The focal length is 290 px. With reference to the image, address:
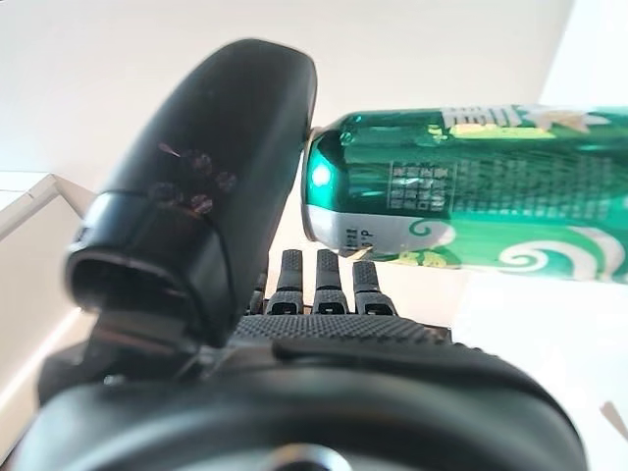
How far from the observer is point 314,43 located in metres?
0.292

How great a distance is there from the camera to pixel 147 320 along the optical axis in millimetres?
54

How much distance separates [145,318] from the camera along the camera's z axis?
0.054 m

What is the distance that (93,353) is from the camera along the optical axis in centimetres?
5.3

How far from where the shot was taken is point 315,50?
29.6 centimetres

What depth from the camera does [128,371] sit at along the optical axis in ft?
0.174

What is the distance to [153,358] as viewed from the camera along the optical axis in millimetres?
54

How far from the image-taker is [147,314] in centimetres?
5.5

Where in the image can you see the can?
(472, 186)

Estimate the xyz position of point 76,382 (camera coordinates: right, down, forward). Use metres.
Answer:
(-0.038, 0.026, 0.052)
